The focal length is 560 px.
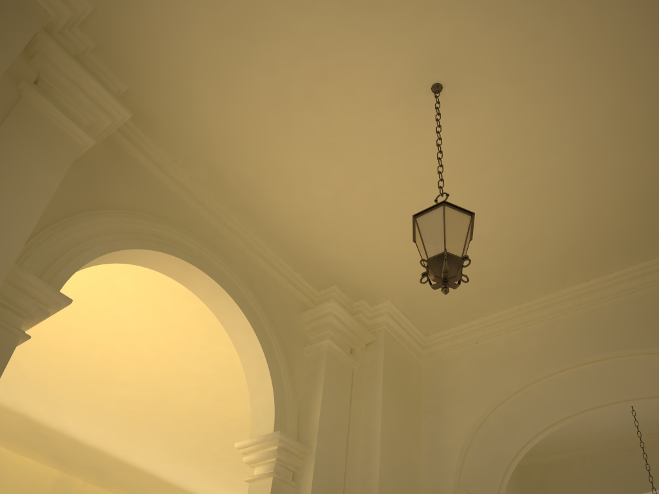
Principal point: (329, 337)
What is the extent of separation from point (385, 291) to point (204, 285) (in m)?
2.54

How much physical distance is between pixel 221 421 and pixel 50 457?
211 inches

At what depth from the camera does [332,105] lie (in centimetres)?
551

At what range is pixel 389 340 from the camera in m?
7.85

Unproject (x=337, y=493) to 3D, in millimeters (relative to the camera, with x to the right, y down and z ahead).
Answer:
(91, 1781, 6397)

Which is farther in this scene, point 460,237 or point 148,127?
point 148,127

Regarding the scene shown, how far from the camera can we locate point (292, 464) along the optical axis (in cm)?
622

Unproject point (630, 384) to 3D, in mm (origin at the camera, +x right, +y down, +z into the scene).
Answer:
(3841, 614, 7196)

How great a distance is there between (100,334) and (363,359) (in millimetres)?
4533

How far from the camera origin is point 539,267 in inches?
277

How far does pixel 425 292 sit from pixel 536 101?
2.88 metres

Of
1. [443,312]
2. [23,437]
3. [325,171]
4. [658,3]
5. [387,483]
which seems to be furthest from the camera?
[23,437]

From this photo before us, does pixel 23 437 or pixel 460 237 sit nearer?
pixel 460 237

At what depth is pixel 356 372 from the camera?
7480 millimetres

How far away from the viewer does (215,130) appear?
5.87 metres

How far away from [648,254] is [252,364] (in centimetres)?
488

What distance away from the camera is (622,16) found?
4647 mm

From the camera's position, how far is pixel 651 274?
6.78 meters

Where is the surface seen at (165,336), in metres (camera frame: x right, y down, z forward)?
(-2.67, -0.01, 9.16)

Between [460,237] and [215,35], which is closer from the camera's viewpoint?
[460,237]

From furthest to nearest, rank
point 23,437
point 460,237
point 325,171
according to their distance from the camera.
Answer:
point 23,437, point 325,171, point 460,237

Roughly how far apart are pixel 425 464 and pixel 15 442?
10491 mm

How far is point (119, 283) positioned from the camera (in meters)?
8.18
